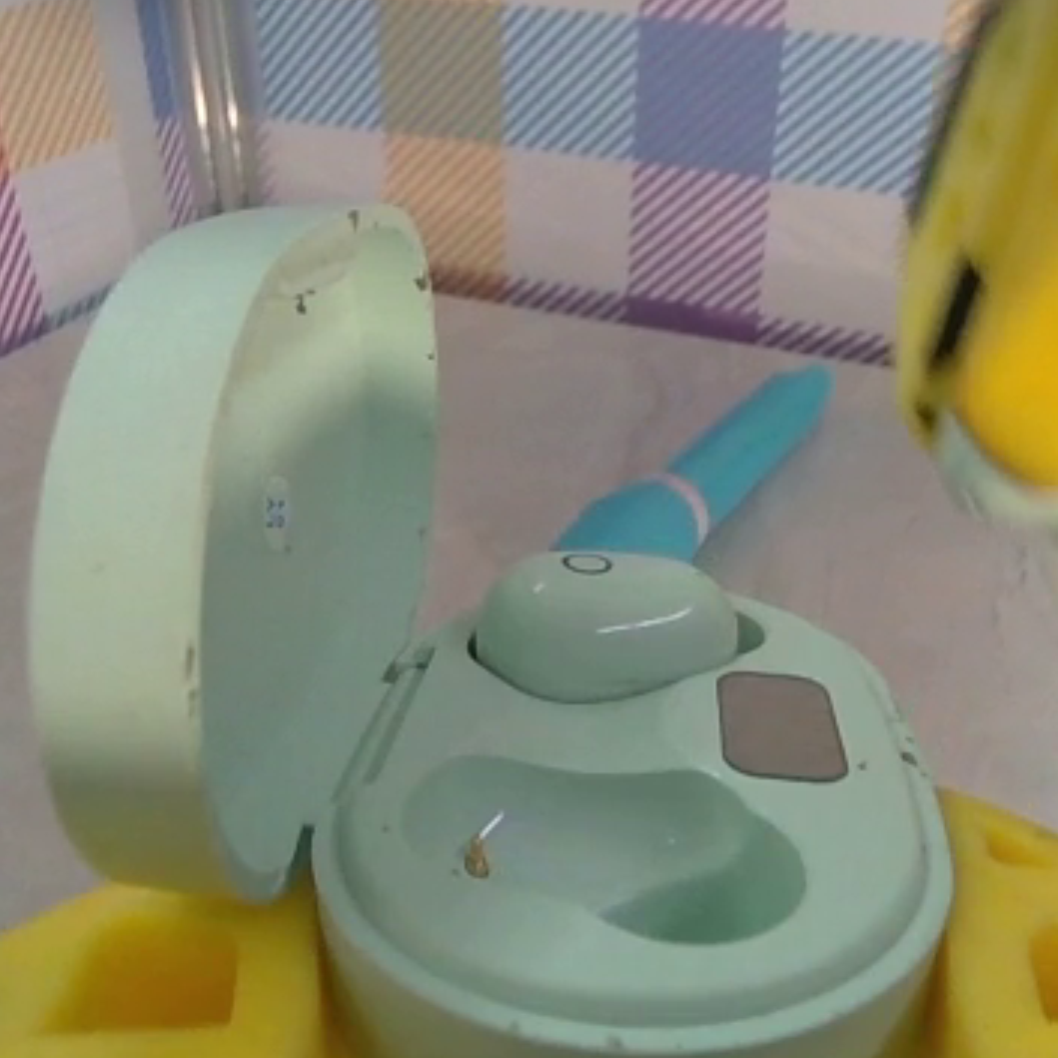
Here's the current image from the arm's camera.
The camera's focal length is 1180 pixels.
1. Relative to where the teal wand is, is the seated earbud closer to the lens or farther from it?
closer
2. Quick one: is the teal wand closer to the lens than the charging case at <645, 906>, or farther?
farther
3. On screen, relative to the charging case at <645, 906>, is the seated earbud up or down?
up
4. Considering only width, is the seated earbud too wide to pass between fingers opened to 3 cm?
no
